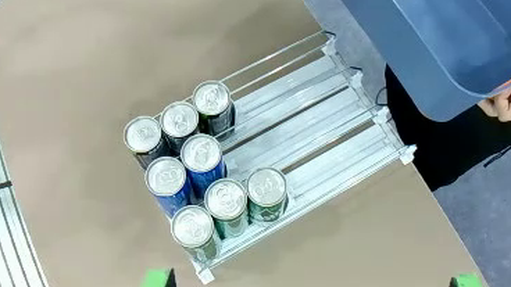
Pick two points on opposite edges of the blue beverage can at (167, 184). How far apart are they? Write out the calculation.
Real size ≈ 4.7 cm
Endpoints: (154, 194), (185, 173)
Apparent size = √((185 − 154)² + (194 − 173)²) = 37 px
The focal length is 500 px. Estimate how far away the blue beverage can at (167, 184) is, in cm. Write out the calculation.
Depth = focal length × real size ÷ apparent size = 500 × 4.7 ÷ 37 = 63.5 cm
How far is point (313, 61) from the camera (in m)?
0.840
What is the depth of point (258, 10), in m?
0.870
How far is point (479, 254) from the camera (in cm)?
169.9
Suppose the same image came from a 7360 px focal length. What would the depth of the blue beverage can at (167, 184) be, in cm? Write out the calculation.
Depth = focal length × real size ÷ apparent size = 7360 × 4.7 ÷ 37 = 934.9 cm
